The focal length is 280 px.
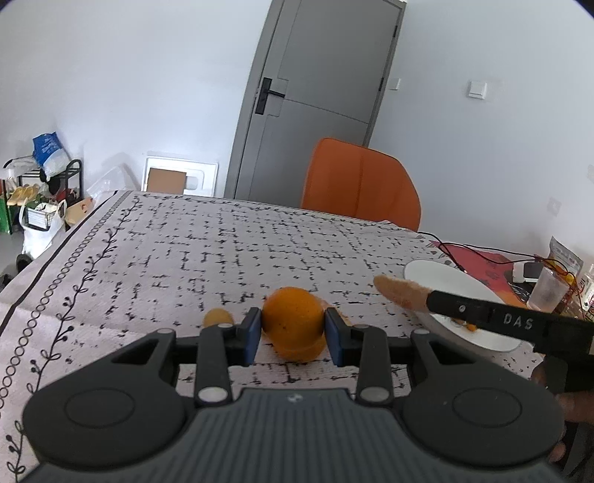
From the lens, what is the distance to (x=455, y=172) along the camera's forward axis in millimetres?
1078

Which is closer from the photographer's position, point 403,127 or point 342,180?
point 342,180

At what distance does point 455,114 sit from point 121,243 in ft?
4.59

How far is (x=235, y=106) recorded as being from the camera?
4.887 feet

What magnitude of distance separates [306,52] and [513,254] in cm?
156.5

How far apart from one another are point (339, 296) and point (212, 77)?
5.196 feet

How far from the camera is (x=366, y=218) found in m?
0.94

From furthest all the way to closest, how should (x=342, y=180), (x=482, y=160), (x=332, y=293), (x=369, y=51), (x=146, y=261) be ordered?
(x=369, y=51) → (x=482, y=160) → (x=342, y=180) → (x=332, y=293) → (x=146, y=261)

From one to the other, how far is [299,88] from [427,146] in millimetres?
851

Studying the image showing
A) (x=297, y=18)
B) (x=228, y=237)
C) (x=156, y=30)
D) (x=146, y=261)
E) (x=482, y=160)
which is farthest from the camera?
(x=297, y=18)

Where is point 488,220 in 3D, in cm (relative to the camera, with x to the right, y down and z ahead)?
(77.2, -11.1, 90.1)

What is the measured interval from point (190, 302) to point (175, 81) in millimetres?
1607

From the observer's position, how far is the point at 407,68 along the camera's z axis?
138.2cm

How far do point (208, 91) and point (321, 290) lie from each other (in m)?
1.55

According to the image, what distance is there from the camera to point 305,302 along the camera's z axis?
0.14m

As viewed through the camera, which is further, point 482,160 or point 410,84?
point 410,84

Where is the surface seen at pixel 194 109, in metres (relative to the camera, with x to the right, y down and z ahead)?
(-0.601, -0.834, 1.433)

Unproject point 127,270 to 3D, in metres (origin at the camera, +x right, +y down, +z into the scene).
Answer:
(-0.183, 0.024, 0.263)

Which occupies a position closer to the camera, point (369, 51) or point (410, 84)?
point (410, 84)

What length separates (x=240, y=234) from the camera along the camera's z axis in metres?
0.41

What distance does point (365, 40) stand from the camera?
1.42 m

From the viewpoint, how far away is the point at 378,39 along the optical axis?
56.47 inches

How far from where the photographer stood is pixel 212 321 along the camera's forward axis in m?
0.22
